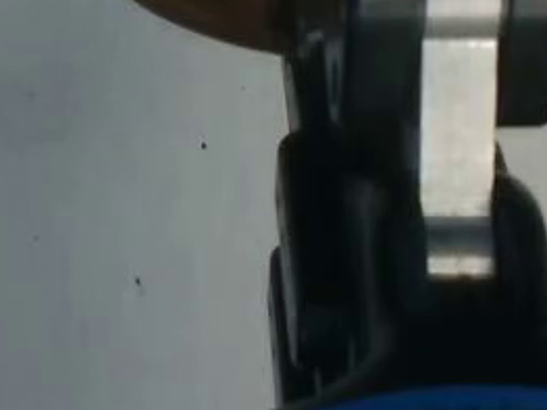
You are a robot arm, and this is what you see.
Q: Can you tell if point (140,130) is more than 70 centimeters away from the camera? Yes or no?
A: no
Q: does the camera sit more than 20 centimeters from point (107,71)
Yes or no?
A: yes
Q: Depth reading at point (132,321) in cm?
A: 48.8
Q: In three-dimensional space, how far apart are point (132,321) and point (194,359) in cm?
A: 3.0
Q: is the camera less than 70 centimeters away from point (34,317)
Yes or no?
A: yes
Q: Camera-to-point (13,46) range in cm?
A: 43.6
